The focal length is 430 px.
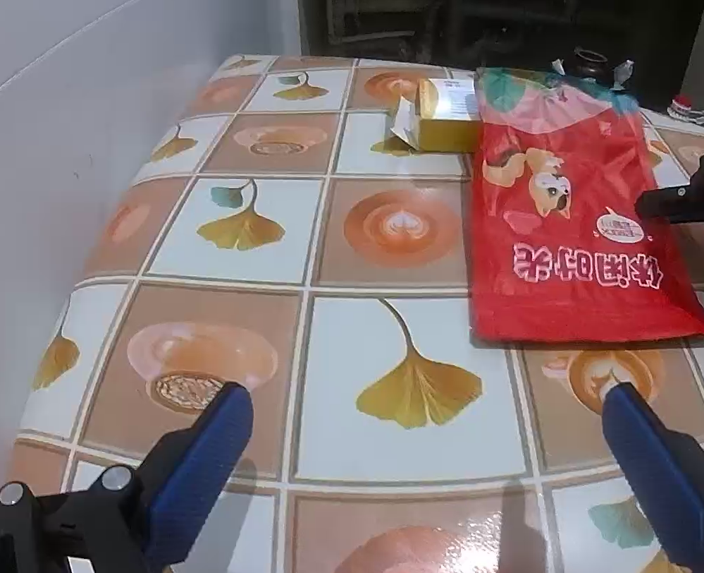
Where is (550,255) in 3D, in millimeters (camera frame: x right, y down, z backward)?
(105, -16, -213)

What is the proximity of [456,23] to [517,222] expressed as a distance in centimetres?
114.9

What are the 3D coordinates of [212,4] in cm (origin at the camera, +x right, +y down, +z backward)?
(-19.8, -35.8, -45.9)

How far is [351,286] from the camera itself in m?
0.21

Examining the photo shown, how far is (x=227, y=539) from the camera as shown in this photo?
135 mm

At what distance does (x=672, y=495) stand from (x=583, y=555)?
0.09m

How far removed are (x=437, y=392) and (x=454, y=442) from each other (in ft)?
0.08

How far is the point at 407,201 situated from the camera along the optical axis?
25.8cm

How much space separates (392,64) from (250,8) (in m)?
0.40

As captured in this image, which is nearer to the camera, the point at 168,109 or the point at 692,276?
the point at 692,276

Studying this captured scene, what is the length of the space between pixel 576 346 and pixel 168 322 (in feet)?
0.64

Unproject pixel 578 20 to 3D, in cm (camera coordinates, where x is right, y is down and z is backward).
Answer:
(64.2, -79.8, -98.0)

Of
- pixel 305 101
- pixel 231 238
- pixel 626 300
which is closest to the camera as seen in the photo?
pixel 626 300

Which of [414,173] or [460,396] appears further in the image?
[414,173]

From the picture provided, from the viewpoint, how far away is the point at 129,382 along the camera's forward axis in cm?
17.7

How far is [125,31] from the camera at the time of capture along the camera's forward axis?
11.11 inches

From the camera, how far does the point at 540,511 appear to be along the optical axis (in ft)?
0.45

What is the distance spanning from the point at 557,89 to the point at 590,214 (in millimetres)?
98

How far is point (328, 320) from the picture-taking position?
202 mm

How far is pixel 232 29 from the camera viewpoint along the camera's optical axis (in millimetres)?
556

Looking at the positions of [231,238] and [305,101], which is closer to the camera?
[231,238]

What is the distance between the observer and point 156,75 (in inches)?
13.97

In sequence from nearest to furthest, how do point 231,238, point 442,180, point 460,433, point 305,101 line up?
point 460,433 < point 231,238 < point 442,180 < point 305,101
